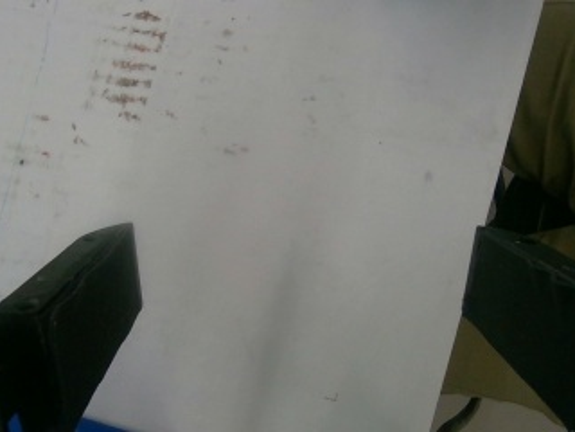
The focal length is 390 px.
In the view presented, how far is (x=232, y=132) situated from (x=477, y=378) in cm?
32.8

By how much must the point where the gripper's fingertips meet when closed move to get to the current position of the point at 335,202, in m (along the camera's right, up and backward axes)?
(0.027, 0.016, -0.130)

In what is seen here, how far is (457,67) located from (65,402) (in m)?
0.261

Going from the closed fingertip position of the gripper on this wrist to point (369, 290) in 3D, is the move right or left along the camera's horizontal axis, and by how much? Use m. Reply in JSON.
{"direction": "right", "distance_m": 0.047}

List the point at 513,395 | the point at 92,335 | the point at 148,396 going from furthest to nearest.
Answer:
the point at 513,395 > the point at 148,396 > the point at 92,335

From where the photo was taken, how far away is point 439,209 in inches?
9.59

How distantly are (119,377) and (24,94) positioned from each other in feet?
0.640

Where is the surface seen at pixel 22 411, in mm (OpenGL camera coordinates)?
(-43, -32, -60)

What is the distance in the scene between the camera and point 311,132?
9.64 inches

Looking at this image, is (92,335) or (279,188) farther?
(279,188)

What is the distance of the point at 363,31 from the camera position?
24.6cm

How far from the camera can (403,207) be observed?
0.799ft

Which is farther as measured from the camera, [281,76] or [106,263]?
[281,76]

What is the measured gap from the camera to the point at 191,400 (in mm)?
241

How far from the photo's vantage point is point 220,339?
0.242m

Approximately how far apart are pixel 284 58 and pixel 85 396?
8.81 inches

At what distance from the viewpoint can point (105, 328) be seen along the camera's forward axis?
7.6 cm

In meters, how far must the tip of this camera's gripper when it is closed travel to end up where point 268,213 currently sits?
0.131

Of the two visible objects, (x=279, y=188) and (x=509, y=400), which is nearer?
(x=279, y=188)

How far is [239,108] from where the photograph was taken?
0.805 ft

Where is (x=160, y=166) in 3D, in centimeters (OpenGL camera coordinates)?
(-8.1, 3.2, -24.4)

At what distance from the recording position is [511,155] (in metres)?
0.430

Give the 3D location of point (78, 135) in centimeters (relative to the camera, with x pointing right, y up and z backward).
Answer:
(-13.6, 5.2, -24.5)

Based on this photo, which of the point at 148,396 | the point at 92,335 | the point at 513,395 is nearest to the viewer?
the point at 92,335

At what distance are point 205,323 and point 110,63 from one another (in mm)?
178

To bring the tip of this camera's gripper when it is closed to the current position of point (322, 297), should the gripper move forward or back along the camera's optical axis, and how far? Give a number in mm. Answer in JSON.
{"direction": "forward", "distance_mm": 128}

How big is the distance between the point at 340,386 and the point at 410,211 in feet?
0.378
